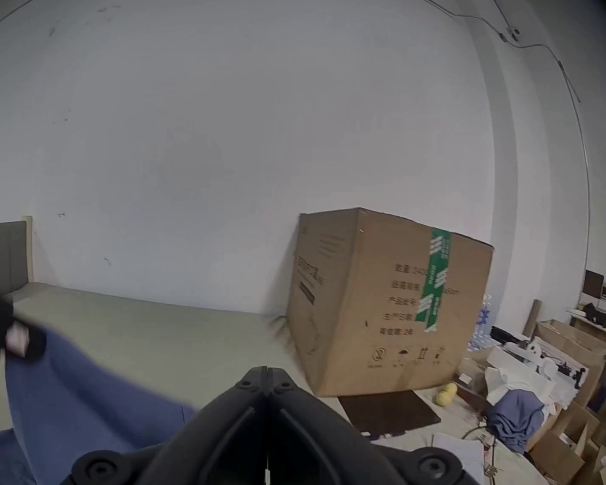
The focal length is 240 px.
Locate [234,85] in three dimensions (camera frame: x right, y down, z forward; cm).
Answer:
(-30.0, -77.7, 99.5)

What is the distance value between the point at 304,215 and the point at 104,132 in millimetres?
1095

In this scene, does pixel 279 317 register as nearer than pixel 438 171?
Yes

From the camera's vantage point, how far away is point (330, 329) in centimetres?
57.4

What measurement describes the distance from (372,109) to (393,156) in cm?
27.4

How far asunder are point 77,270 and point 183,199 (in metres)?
0.708

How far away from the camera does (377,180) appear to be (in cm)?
120.4

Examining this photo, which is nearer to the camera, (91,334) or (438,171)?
(91,334)

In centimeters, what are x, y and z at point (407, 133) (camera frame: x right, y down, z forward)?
(60.4, -61.9, 121.9)

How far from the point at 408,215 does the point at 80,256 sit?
69.57 inches

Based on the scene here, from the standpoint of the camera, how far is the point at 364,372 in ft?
1.883

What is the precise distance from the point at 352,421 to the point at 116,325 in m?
0.838

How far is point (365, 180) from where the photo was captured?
118.9 cm

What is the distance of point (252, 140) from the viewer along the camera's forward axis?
1043 mm

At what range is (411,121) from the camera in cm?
121.9

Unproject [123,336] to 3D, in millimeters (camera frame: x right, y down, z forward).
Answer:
(-592, 303, 601)

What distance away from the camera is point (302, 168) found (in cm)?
111.0

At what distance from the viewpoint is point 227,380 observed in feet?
1.778

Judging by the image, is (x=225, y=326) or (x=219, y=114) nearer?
(x=225, y=326)

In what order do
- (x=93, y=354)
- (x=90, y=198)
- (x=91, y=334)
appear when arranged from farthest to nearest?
(x=90, y=198)
(x=91, y=334)
(x=93, y=354)

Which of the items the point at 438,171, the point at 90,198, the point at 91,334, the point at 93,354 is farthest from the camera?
the point at 438,171

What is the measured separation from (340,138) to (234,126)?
20.28 inches

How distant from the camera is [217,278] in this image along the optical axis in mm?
1055
